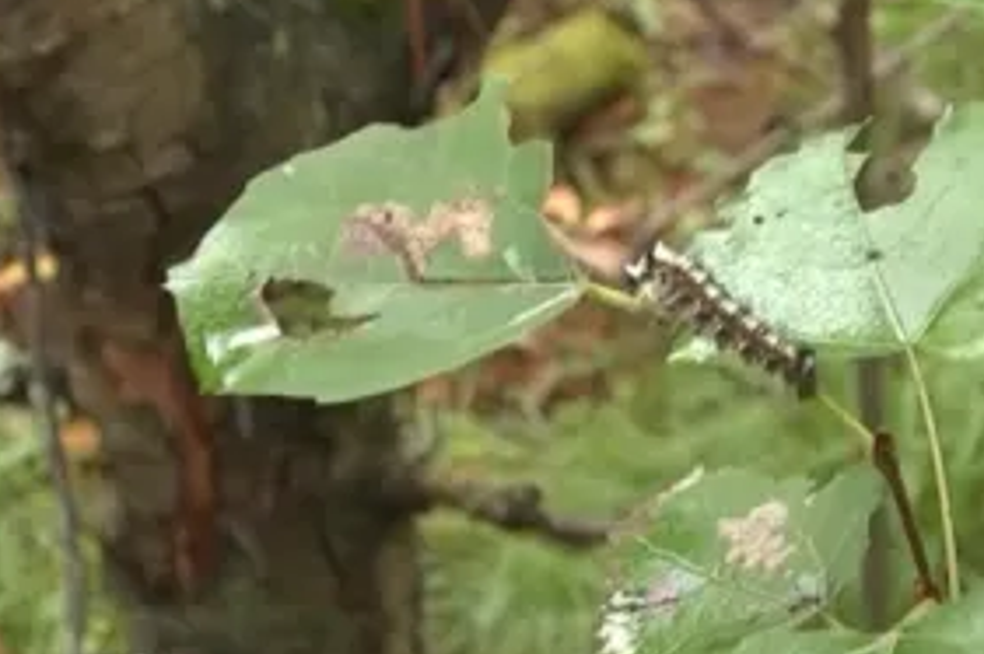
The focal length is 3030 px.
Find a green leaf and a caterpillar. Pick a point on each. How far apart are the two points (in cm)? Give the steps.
Green leaf: pixel (376, 260), depth ~ 54.2 cm
Caterpillar: pixel (719, 316), depth ~ 53.1 cm
Gap in the image plane ~ 6.2 cm
Depth gap = 54.2 - 53.1 = 1.1 cm
Distance = sqrt(gap in the image plane**2 + depth gap**2) = sqrt(6.2**2 + 1.1**2) = 6.3 cm
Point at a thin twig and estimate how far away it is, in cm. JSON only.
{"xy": [863, 110], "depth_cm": 104.7}
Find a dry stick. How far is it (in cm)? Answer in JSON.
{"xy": [54, 473], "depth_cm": 106.0}
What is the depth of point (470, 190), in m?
0.547
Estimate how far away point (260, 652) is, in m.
1.037
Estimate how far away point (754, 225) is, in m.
0.539
